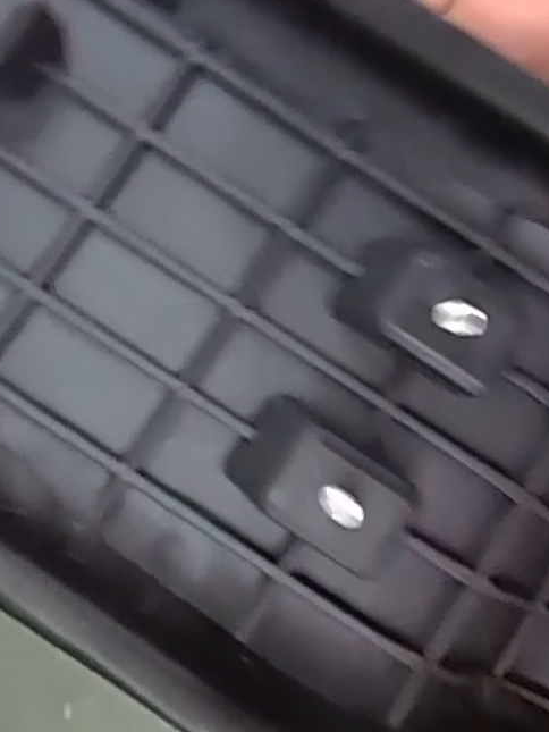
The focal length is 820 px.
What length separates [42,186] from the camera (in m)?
0.212

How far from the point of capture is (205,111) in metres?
0.212

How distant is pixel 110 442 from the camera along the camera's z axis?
21.4cm

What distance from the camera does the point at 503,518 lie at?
0.212m

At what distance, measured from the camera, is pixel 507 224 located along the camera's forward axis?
208 mm

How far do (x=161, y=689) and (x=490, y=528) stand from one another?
0.088 meters

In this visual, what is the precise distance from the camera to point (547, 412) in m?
0.211

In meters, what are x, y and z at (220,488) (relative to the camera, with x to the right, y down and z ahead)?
(-0.013, 0.030, 0.213)

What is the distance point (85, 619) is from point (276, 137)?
0.125m

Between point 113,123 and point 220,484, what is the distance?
0.097 metres

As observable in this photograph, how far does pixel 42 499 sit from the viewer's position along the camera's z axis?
0.678 feet

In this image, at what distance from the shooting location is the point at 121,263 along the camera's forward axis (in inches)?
8.47

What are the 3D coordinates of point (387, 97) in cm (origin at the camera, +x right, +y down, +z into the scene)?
(2.9, -6.8, 19.9)

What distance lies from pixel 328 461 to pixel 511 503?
5.5cm

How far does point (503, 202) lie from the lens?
0.672 ft

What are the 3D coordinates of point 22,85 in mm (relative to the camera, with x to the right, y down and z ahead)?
(-65, -73, 209)

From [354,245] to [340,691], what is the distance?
0.110m
